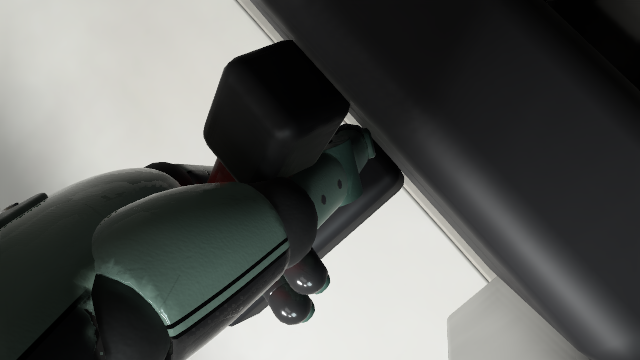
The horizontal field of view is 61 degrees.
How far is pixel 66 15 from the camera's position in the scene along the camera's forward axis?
737mm

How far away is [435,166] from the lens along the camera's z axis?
0.251ft

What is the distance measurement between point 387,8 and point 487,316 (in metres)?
0.196

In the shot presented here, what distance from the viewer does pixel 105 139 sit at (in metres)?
0.709

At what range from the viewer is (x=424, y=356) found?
1.972 ft

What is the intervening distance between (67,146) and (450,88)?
2.414ft

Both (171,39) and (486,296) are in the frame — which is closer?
(486,296)

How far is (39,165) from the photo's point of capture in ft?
2.387

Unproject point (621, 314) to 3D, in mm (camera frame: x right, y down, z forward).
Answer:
(37, 17, 68)

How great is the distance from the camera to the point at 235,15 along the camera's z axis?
0.683m

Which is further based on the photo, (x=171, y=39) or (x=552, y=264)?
(x=171, y=39)

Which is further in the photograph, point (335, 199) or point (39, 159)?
point (39, 159)

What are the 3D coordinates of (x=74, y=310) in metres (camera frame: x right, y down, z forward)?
(-0.030, 0.016, 0.067)

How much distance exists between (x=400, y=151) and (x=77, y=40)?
75.2 centimetres

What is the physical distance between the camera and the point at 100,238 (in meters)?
0.079

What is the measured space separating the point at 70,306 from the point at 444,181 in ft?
0.168

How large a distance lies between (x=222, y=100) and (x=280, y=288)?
78mm

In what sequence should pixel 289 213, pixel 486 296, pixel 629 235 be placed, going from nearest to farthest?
pixel 629 235
pixel 289 213
pixel 486 296

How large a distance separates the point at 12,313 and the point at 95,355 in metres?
0.011

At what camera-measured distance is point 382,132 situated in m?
0.083

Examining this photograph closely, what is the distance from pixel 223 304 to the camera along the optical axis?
0.277 feet

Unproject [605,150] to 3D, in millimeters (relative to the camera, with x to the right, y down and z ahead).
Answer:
(36, -4, 69)

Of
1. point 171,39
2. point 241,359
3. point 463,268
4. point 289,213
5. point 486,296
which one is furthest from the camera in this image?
point 171,39
